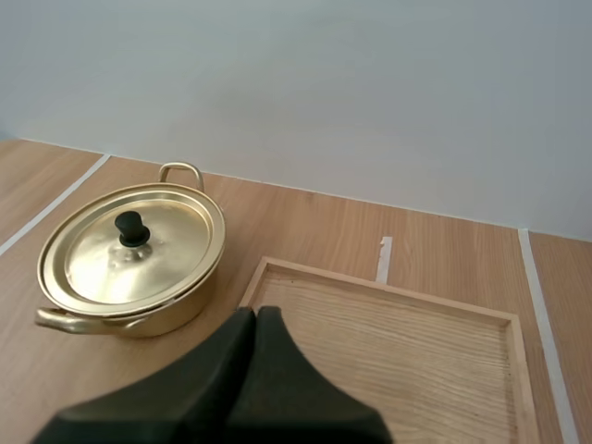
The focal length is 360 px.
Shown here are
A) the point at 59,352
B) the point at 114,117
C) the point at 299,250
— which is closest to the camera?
the point at 59,352

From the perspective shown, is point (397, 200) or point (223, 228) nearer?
point (223, 228)

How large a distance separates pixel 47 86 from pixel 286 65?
14.42 inches

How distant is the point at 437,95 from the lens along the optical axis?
0.369 metres

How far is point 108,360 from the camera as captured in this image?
13.15 inches

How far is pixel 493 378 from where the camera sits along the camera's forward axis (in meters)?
0.312

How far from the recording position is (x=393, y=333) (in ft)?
1.125

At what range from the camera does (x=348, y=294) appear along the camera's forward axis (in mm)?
374

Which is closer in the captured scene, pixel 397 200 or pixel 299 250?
pixel 299 250

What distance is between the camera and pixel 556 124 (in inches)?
14.03

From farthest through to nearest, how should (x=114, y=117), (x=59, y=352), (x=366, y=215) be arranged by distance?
1. (x=114, y=117)
2. (x=366, y=215)
3. (x=59, y=352)

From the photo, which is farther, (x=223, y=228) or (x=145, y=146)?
(x=145, y=146)

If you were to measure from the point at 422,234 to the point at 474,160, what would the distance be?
0.344ft

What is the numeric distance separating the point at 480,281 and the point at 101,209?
1.373ft

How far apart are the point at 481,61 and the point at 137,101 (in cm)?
41.9

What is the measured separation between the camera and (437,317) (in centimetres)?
35.3

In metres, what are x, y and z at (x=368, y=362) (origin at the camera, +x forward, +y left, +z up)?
(0.323, -0.063, -0.123)

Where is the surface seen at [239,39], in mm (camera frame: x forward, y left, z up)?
(385, 64, 202)

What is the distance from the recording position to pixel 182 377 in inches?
2.67

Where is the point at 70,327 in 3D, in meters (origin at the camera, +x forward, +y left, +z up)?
(0.259, 0.166, -0.075)

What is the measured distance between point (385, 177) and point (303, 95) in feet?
0.471

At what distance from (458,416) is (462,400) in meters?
0.015

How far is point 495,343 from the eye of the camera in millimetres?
334
